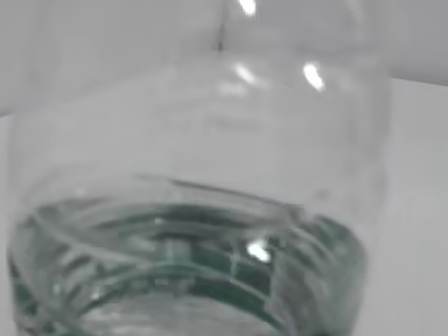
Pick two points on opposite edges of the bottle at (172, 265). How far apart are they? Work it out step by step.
Real span ≈ 16.1 cm
Edges: (9, 265), (365, 265)
Apparent span = 365 - 9 = 356 px
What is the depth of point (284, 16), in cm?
62.5
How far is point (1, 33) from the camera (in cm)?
41.2
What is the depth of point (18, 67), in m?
0.43
